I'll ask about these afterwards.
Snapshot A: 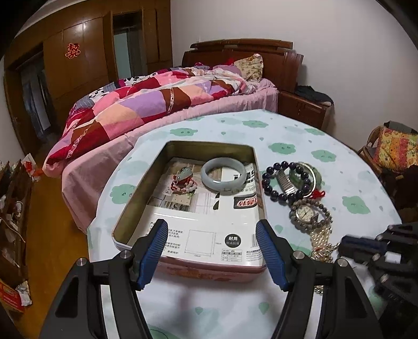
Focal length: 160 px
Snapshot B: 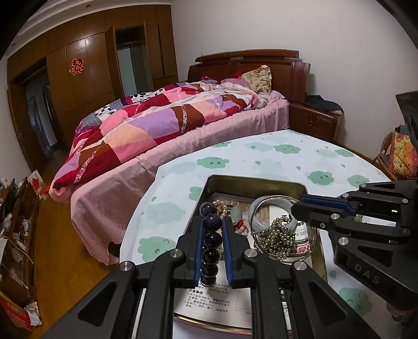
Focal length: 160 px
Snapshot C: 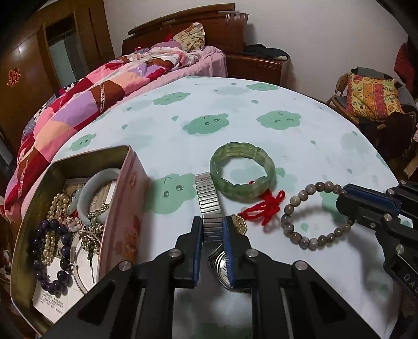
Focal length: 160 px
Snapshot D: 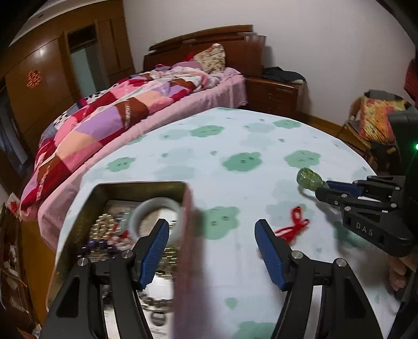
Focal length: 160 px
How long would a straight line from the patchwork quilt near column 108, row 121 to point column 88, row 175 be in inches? 22.0
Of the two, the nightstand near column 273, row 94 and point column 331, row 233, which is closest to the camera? point column 331, row 233
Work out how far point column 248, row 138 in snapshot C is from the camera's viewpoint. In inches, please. 7.8
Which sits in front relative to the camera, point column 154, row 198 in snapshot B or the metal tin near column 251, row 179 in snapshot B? metal tin near column 251, row 179 in snapshot B
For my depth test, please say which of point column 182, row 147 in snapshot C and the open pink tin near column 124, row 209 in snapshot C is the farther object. point column 182, row 147 in snapshot C
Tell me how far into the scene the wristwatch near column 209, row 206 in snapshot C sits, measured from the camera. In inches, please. 4.9
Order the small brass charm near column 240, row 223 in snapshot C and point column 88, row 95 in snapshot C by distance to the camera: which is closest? small brass charm near column 240, row 223 in snapshot C
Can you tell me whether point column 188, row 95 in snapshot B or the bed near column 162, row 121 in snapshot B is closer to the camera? bed near column 162, row 121 in snapshot B
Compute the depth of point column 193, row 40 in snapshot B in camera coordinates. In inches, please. 92.4
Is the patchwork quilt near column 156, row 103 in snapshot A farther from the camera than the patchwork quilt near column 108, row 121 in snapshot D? Yes
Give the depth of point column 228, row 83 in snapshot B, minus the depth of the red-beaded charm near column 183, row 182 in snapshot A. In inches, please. 47.1
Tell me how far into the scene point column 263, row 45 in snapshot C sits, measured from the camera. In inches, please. 50.1
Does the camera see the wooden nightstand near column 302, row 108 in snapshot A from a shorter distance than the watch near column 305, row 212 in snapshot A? No
